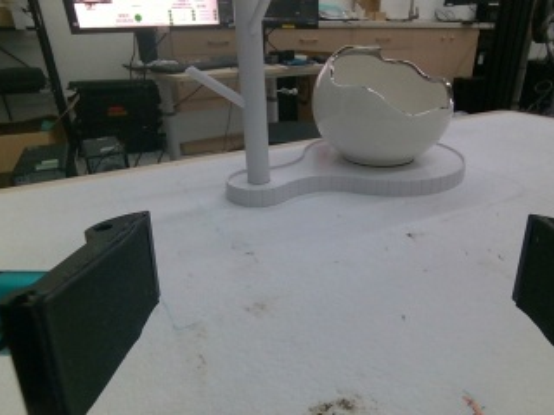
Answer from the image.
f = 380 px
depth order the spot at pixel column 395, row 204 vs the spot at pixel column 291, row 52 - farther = the spot at pixel column 291, row 52
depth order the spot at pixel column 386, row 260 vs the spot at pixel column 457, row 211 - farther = the spot at pixel column 457, row 211
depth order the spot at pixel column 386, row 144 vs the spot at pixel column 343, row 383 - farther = the spot at pixel column 386, row 144
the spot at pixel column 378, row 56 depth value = 39.2 centimeters
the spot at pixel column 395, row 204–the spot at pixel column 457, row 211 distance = 5.0 centimeters
